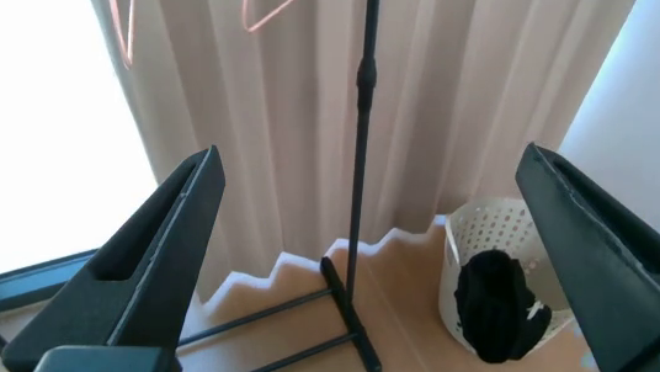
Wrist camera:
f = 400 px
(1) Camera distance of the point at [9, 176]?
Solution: 43.0 in
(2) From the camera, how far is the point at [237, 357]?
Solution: 45.8 in
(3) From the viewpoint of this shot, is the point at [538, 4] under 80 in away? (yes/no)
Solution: yes
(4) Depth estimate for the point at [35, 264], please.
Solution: 51.0 in
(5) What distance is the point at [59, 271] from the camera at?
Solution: 50.6 in
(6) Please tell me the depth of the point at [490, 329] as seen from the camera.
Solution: 35.5 in
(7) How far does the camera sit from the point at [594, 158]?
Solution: 55.0 in
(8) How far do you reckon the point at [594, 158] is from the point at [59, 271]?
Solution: 71.7 in
